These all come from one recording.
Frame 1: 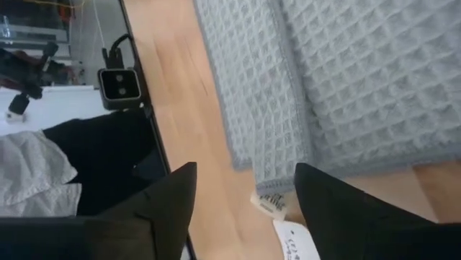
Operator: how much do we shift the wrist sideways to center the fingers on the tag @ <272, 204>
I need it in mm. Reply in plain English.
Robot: To line the gripper up with the tag @ <272, 204>, it needs to move 18mm right.
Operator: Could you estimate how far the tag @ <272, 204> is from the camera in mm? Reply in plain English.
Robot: The z-distance from the camera to the tag @ <272, 204> is 155mm.
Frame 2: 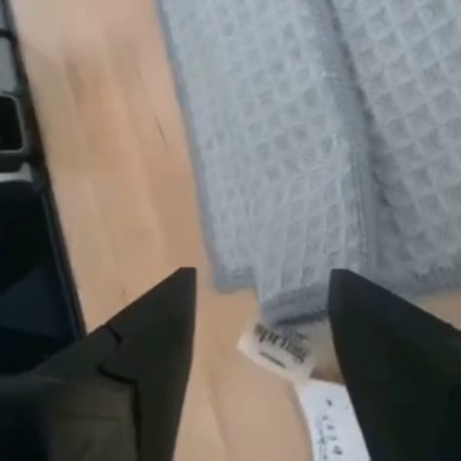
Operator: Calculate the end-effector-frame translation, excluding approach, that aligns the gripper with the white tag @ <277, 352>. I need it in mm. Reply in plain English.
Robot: Relative to where the gripper currently aims, the white tag @ <277, 352> lies 7mm right and 51mm down.
